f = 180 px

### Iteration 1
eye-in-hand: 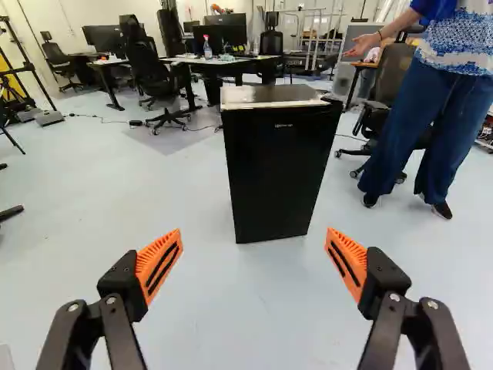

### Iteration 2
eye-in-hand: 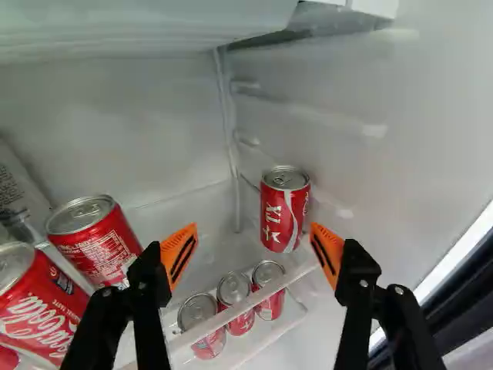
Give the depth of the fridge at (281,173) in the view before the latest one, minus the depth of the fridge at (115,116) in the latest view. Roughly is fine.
56 centimeters

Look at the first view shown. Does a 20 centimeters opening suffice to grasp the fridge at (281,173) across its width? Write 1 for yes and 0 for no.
0

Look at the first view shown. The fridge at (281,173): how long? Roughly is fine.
approximately 84 centimeters

